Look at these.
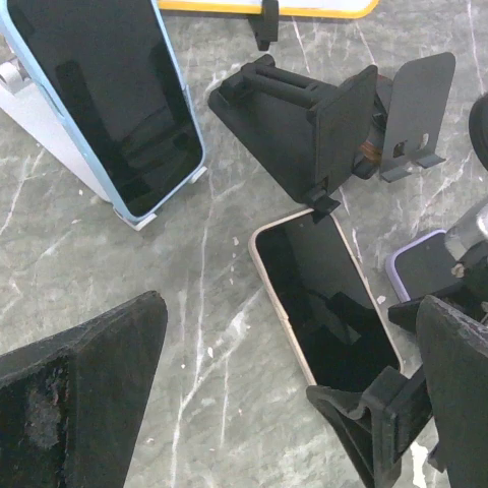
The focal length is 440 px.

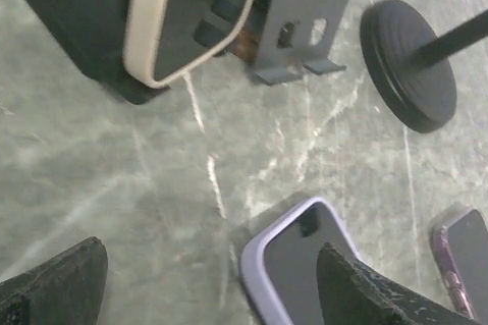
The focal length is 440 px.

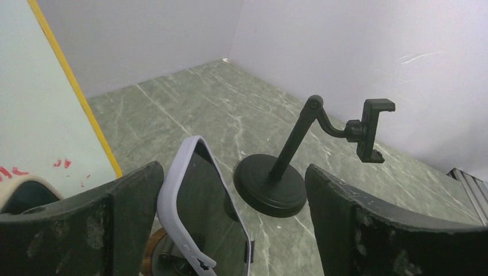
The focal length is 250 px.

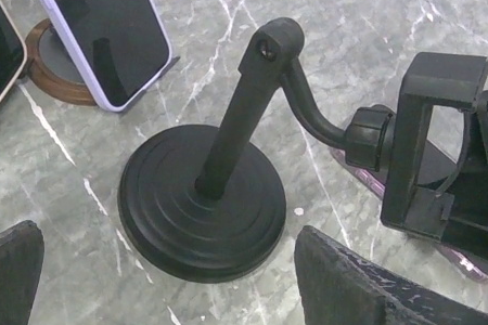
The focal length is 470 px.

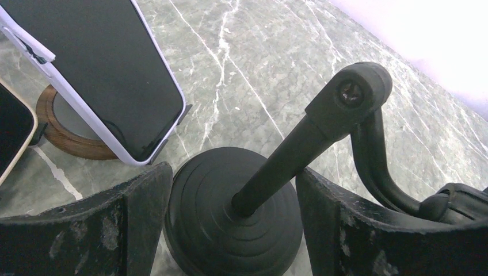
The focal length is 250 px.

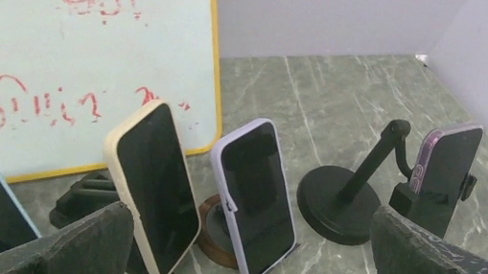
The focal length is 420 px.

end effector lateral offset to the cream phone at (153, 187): Left 0.09 meters
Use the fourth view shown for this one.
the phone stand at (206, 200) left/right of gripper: Right
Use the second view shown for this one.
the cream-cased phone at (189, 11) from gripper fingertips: 0.08 meters
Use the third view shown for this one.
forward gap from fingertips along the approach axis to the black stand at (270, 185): 0.09 meters
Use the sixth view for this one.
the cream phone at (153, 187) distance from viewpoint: 0.34 meters
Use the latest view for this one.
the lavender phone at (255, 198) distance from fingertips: 0.24 meters
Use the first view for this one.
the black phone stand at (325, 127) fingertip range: 0.17 meters
